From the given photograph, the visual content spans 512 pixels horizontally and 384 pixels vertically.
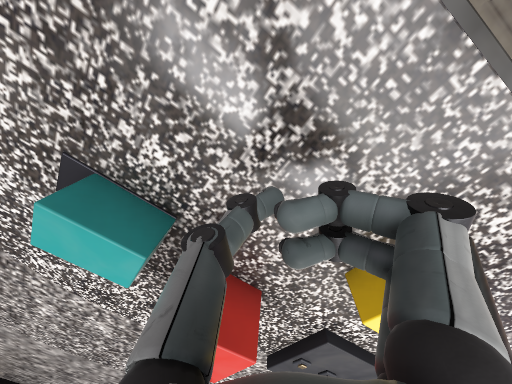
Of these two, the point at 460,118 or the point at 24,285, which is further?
the point at 24,285

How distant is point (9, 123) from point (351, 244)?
0.267 metres

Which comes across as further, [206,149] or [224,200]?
[224,200]

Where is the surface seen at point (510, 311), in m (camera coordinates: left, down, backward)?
(-0.278, 0.130, -0.206)

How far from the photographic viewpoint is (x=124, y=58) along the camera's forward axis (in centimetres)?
12.4

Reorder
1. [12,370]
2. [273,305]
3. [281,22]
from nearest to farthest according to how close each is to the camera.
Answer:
[281,22]
[273,305]
[12,370]

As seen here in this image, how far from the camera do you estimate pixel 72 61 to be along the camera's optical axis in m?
0.128

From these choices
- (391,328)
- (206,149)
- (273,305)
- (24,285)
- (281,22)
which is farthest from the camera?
(24,285)

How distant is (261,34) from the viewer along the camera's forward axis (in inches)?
4.38

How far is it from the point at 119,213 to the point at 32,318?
39.1 cm

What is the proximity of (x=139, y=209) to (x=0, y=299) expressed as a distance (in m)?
0.379

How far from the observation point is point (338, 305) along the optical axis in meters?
0.230

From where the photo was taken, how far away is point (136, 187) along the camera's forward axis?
6.82 inches

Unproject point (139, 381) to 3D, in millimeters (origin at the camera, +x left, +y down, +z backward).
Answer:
(26, 42, -42)

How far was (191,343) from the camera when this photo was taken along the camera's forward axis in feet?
0.159

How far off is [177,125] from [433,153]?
18.7 cm

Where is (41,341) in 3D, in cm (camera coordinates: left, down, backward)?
(43.1, 30.1, -38.0)

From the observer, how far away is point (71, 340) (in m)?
0.363

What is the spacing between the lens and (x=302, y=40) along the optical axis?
11.1cm

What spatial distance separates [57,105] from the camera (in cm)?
14.3

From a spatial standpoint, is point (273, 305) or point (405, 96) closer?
point (405, 96)

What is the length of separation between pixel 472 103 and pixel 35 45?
0.932 ft

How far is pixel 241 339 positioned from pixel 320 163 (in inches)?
6.85
